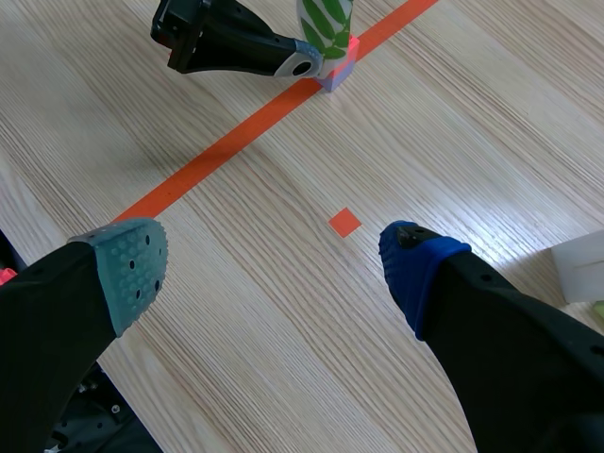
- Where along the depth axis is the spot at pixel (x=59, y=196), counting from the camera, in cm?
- 30.3 cm
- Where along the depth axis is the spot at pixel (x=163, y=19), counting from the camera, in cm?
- 21.4 cm
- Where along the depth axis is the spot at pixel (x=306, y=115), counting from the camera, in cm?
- 33.2 cm
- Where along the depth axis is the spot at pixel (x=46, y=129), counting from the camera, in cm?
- 31.9 cm
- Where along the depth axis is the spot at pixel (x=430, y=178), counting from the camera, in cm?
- 32.0 cm
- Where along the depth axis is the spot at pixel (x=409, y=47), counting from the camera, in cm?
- 35.6 cm
